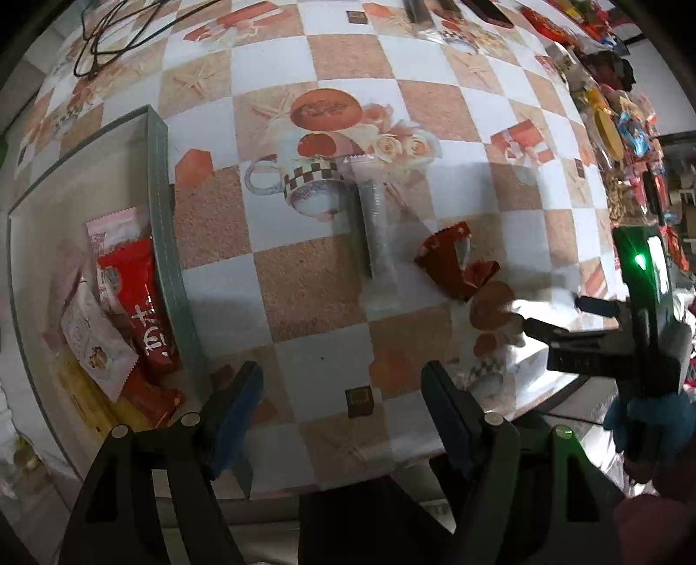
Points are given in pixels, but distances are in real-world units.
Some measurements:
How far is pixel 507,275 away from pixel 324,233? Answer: About 15.7 cm
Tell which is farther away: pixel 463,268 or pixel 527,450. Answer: Pixel 463,268
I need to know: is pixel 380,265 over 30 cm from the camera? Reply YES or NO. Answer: NO
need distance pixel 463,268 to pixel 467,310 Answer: About 3.6 cm
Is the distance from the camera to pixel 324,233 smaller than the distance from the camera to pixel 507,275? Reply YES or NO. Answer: YES
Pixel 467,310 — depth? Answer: About 19.3 cm
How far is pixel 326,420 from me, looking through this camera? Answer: About 18.3 cm
